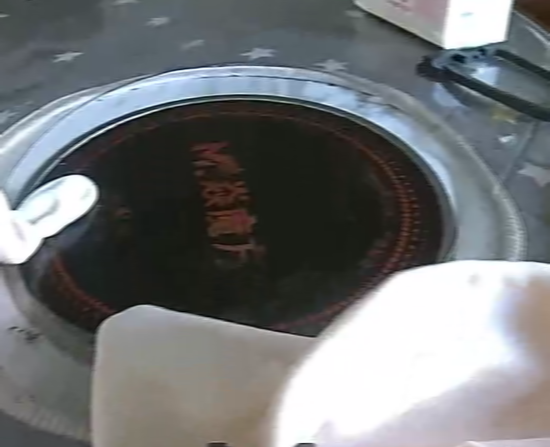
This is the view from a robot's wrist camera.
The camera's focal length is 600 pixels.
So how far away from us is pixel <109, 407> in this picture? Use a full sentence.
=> The distance between the lens and pixel <109, 407> is 18.7 centimetres.
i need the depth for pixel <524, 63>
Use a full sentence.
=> The distance from the camera to pixel <524, 63> is 45.3 centimetres.
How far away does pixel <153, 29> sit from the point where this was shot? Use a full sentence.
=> The z-distance from the camera to pixel <153, 29> is 50.8 centimetres.
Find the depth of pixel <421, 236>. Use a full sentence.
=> Pixel <421, 236> is at a depth of 29.1 centimetres.
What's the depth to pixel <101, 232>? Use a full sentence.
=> Seen from the camera, pixel <101, 232> lies at a depth of 29.1 centimetres.
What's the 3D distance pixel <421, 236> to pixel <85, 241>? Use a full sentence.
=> distance from pixel <421, 236> to pixel <85, 241> is roughly 16.6 centimetres
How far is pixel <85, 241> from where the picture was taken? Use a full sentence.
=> Pixel <85, 241> lies at roughly 28.7 centimetres from the camera.
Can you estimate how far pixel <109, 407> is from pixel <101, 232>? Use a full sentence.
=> distance from pixel <101, 232> to pixel <109, 407> is roughly 12.3 centimetres
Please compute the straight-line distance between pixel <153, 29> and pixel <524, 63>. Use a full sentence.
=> The distance of pixel <153, 29> from pixel <524, 63> is about 31.7 centimetres.
